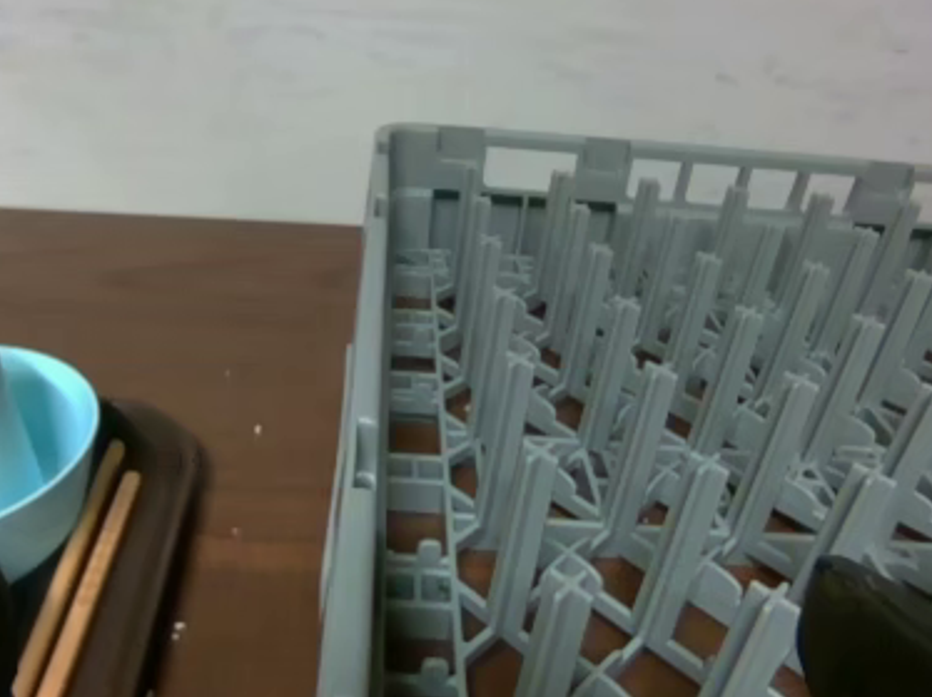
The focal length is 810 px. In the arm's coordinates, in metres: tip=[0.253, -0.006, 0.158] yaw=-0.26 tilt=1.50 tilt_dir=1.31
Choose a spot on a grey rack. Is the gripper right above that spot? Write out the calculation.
Grey rack: pixel (920, 404)
Where the gripper would land: below the image
Error right in the image ≈ 0.205 m
Error up in the image ≈ 0.191 m
Image right, in the arm's axes = (cos(yaw), sin(yaw)) = (cos(-0.26), sin(-0.26)) = (0.966, -0.257)
Image up, in the arm's axes = (-sin(yaw), cos(yaw)) = (0.257, 0.966)
Move = error right · image right + error up · image up = 0.205 · (0.966, -0.257) + 0.191 · (0.257, 0.966) = (0.247, 0.132) m
Target = tip + move = (0.253, -0.006) + (0.247, 0.132) = (0.500, 0.126) m
Length of the move = √(0.247² + 0.132²) = 0.280 m
Lined up (within 0.02 m)? 0.280 ≥ 0.02, so no
